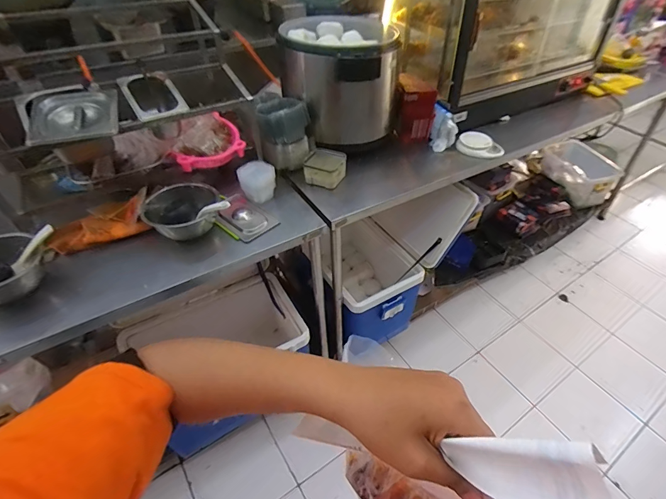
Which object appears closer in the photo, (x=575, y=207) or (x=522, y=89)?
(x=522, y=89)

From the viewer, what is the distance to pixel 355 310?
1.232 meters

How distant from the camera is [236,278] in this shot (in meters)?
1.272

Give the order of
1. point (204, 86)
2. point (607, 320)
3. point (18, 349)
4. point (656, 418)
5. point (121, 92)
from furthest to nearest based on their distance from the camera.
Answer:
1. point (607, 320)
2. point (656, 418)
3. point (204, 86)
4. point (121, 92)
5. point (18, 349)

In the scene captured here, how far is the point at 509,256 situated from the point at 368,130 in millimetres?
1045

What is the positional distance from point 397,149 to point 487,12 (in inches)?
22.48

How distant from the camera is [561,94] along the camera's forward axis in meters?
1.459

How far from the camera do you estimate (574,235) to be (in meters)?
2.001

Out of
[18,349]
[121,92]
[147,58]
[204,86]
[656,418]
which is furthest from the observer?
[147,58]

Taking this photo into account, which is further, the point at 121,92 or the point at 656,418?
the point at 656,418

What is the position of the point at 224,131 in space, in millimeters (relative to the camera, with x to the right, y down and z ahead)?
(-306, -343, 1130)

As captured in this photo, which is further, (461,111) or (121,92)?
(461,111)

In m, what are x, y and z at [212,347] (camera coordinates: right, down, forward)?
(-0.107, 0.089, 0.356)

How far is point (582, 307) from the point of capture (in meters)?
1.696

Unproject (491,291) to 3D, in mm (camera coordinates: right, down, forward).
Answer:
(765, 204, 1738)

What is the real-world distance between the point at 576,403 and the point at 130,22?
2.418 m

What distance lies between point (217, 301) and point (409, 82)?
0.981 metres

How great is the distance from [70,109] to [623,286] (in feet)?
7.463

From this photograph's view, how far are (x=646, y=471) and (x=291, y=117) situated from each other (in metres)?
1.688

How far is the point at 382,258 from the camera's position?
1593 millimetres

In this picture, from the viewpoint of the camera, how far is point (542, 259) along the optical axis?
1.895 m

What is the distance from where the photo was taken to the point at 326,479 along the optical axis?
1284mm

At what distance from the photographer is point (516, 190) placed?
6.523ft
